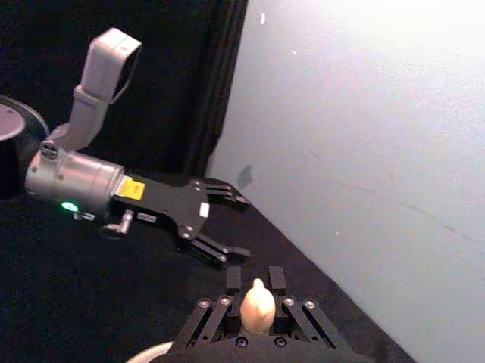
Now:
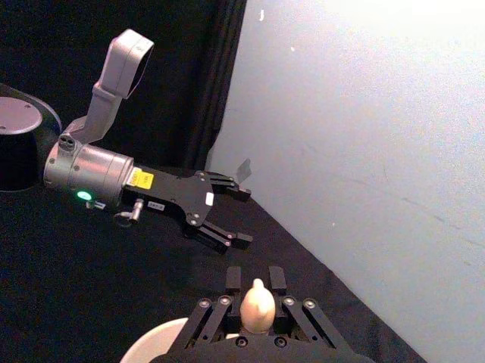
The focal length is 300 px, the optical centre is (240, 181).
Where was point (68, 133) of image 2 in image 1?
[51, 140]
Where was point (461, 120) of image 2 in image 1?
[473, 125]
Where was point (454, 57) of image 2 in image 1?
[465, 57]
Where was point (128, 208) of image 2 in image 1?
[117, 220]
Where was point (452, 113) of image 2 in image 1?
[464, 118]
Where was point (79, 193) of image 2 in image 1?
[63, 204]
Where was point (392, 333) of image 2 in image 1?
[401, 352]
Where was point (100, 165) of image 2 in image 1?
[86, 175]
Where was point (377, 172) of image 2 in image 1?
[384, 180]
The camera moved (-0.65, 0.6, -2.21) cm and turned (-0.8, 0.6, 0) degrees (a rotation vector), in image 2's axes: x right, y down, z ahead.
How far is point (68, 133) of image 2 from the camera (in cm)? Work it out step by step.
In image 1: (51, 140)
Lens distortion: small
Corrected for the turn = (51, 140) rotated by (0.8, -0.6, 0) degrees = (46, 135)
Parallax in x = 46 - 68 = -22 px
Pixels from centre = 46 - 240 = -194 px
Depth = (focal length * move right - pixels from centre * move ahead) / parallax = (300 * (-0.65) - (-194) * (-2.21)) / (-22) = (-195 - 428.74) / (-22) = -623.74 / (-22) = 28.4 cm
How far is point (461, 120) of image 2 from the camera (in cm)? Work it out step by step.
In image 1: (473, 125)
Lens distortion: small
Corrected for the turn = (473, 125) rotated by (0.8, -0.6, 0) degrees = (469, 121)
Parallax in x = 469 - 461 = 8 px, too small to triangulate
Estimated depth ≈ 38.7 cm
